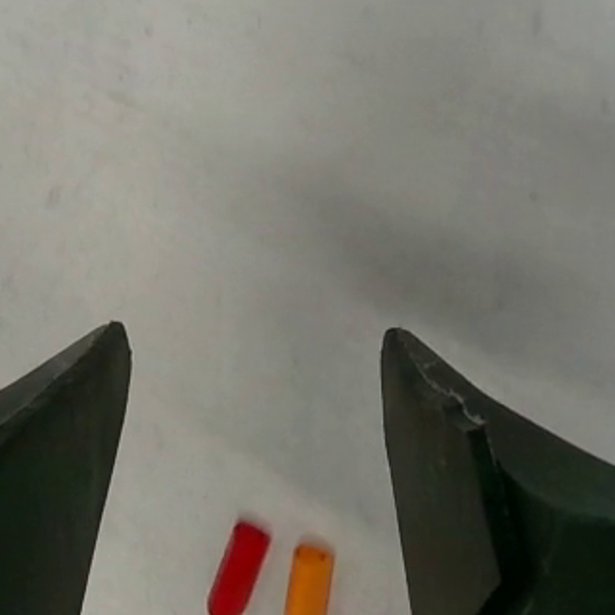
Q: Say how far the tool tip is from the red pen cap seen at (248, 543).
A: about 109 mm
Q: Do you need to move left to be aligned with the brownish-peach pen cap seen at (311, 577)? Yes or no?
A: no
